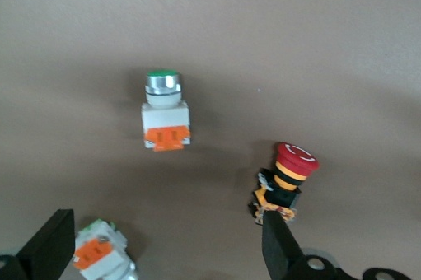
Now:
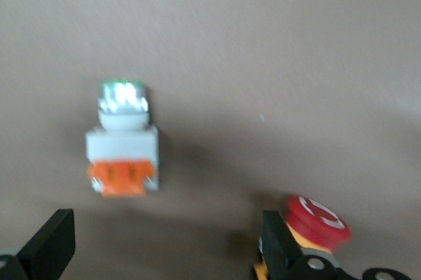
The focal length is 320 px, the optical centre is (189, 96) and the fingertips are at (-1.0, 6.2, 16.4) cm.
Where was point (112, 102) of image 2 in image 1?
[156, 87]
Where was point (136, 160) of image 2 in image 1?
[176, 126]
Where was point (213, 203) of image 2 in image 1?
[226, 151]
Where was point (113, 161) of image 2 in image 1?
[161, 128]
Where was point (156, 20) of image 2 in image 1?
[181, 22]
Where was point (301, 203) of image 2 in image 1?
[286, 147]
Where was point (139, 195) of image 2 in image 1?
[179, 148]
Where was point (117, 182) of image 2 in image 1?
[164, 141]
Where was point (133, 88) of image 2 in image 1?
[170, 76]
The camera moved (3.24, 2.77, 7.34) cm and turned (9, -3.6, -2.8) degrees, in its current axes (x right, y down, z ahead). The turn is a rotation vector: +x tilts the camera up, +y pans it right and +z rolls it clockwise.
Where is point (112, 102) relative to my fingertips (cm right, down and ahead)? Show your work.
In image 1: (156, 87)
Lens distortion: small
With the camera's turn undone = (156, 87) rotated by (-9, 3.6, 2.8) degrees = (175, 136)
Shift in x = 175 - 112 = 63 px
Pixels from centre = 175 - 189 = -14 px
Depth = (focal length * move right - pixels from centre * move ahead) / shift = (320 * 3.24 - (-14) * 7.34) / 63 = (1036.8 - (-102.76)) / 63 = 1139.56 / 63 = 18.1 cm
Right of the camera = (x - centre x) * depth / focal length = (112 - 189) * 18.1 / 320 = -4.4 cm
Down from the camera = (y - centre y) * depth / focal length = (102 - 96) * 18.1 / 320 = 0.3 cm
Offset = (right, down, depth) - fingertips = (-4.4, 0.3, 18.1) - (-1.0, 6.2, 16.4) = (-3.4, -5.9, 1.7) cm
Would the fingertips close on that exact spot? no
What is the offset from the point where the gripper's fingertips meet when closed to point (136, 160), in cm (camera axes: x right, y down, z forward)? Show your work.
In image 1: (176, 126)
Lens distortion: small
With the camera's turn undone = (176, 126) rotated by (-9, 3.6, 2.8) degrees = (193, 178)
Shift in x = 193 - 136 = 57 px
Pixels from centre = 193 - 189 = 4 px
Depth = (focal length * move right - pixels from centre * move ahead) / shift = (320 * 3.24 - 4 * 7.34) / 57 = (1036.8 - 29.36) / 57 = 1007.44 / 57 = 17.7 cm
Right of the camera = (x - centre x) * depth / focal length = (136 - 189) * 17.7 / 320 = -2.9 cm
Down from the camera = (y - centre y) * depth / focal length = (160 - 96) * 17.7 / 320 = 3.5 cm
Offset = (right, down, depth) - fingertips = (-2.9, 3.5, 17.7) - (-1.0, 6.2, 16.4) = (-1.9, -2.7, 1.3) cm
Would the fingertips close on that exact spot? no
